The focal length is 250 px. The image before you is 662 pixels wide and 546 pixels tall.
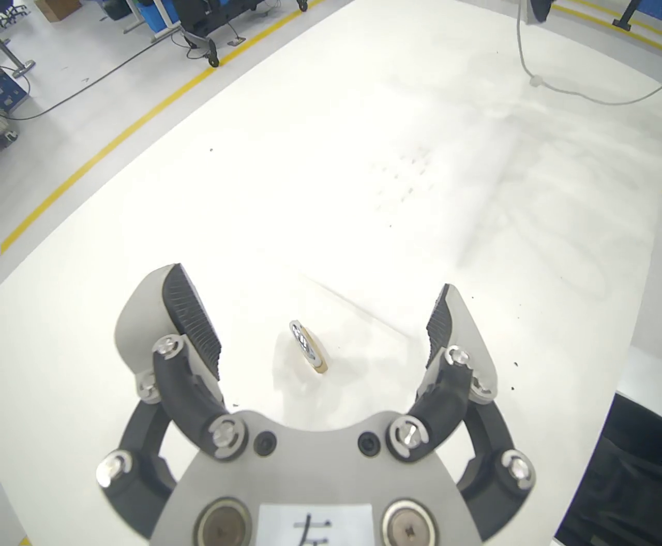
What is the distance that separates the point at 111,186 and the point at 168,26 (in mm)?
3007

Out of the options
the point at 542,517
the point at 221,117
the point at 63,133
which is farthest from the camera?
the point at 63,133

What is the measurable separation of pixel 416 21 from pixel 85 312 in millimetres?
672

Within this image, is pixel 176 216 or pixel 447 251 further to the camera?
pixel 176 216

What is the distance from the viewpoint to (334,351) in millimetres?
218

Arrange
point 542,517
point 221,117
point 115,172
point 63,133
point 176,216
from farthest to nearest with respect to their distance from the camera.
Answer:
point 63,133, point 115,172, point 221,117, point 176,216, point 542,517

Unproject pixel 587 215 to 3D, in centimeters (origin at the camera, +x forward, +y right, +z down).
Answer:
(25.0, 29.3, -6.3)

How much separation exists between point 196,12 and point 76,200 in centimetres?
156.1

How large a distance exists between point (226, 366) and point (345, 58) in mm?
477

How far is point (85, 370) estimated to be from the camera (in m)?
0.23

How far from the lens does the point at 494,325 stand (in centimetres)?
21.6

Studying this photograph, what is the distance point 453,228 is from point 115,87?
2.77 metres

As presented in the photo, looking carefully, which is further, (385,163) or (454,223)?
(385,163)

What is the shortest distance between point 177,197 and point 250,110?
0.561ft

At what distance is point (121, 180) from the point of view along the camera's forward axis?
32.0 centimetres

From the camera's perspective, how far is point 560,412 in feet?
0.62

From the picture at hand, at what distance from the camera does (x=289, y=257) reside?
0.26 m

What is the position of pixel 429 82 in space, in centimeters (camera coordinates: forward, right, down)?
(34.1, 15.5, -27.5)

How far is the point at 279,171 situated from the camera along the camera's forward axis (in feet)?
0.98

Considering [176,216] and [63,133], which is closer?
[176,216]

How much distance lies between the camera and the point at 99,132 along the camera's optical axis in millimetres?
1604

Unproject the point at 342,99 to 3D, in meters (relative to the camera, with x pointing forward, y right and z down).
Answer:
(0.342, 0.030, -0.247)

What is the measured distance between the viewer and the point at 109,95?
5.833 ft
